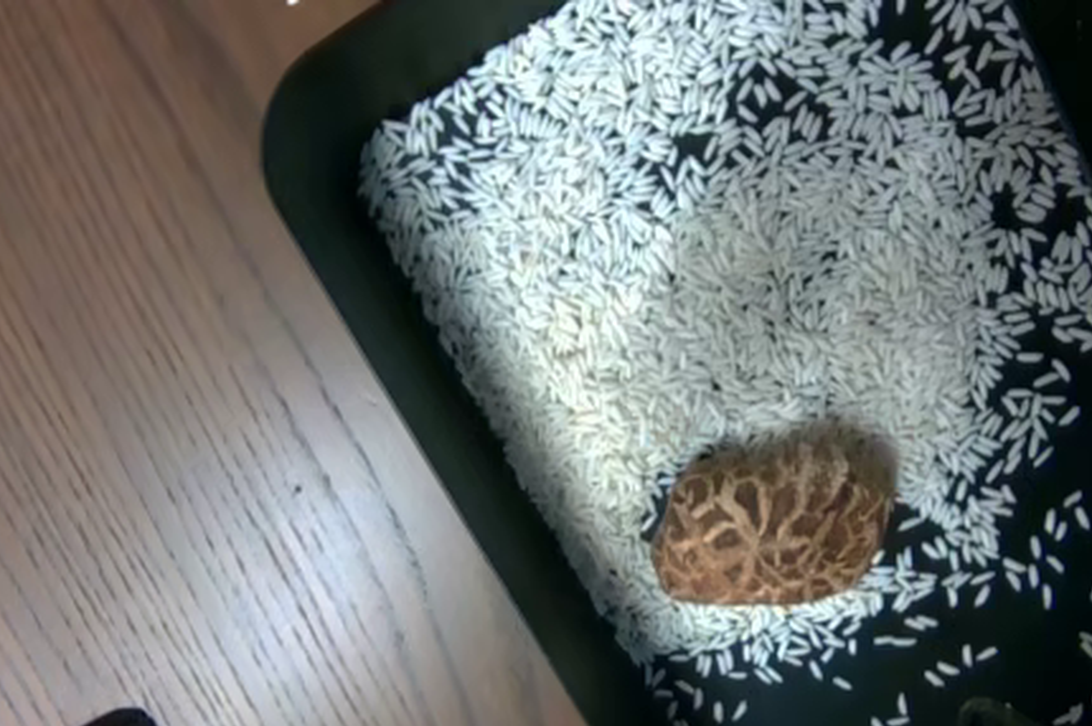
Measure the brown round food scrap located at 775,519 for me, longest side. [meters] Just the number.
0.065
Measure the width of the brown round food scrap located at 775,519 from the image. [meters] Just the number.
0.044
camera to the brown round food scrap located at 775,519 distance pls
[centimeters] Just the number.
20.7
